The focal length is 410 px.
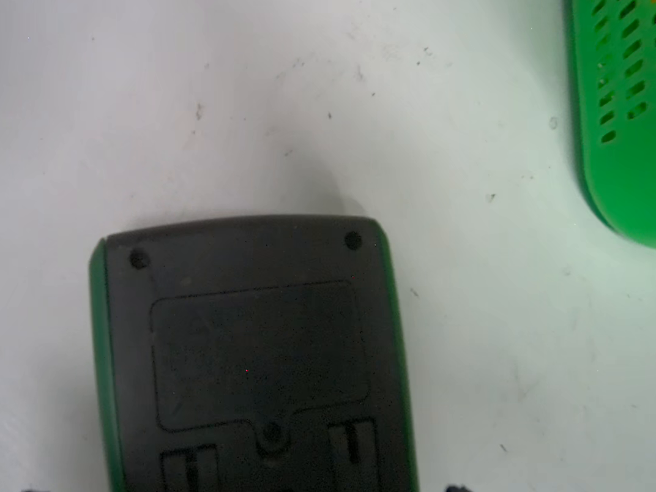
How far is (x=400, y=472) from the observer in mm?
112

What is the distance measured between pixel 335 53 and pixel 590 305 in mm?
141

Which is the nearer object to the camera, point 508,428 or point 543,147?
point 508,428

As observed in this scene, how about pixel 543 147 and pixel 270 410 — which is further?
pixel 543 147

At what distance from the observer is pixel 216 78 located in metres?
0.145

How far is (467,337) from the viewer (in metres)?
0.167

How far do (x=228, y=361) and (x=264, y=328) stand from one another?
1.3cm

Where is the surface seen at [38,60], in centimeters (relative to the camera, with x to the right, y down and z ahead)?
(-9.4, -5.7, 12.1)

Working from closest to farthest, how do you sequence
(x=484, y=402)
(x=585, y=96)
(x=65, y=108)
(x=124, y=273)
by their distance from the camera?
(x=124, y=273), (x=65, y=108), (x=484, y=402), (x=585, y=96)

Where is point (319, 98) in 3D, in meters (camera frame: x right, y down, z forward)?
(-0.005, -0.051, 0.160)

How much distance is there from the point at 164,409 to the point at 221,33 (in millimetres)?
123

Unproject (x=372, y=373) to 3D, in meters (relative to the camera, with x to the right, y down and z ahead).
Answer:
(0.011, 0.033, 0.116)

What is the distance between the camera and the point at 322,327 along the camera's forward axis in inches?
4.46

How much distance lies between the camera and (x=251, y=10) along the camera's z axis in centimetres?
15.5

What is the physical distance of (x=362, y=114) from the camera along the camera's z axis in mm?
166

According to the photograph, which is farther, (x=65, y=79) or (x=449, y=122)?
(x=449, y=122)

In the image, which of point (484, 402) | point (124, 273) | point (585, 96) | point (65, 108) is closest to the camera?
point (124, 273)

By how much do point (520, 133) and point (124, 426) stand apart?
18.5 centimetres

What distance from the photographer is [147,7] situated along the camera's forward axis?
0.458ft

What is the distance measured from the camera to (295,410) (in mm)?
106

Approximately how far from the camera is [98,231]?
119 millimetres

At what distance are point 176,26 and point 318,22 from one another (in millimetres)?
55

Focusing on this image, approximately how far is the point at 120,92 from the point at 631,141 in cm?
18.1
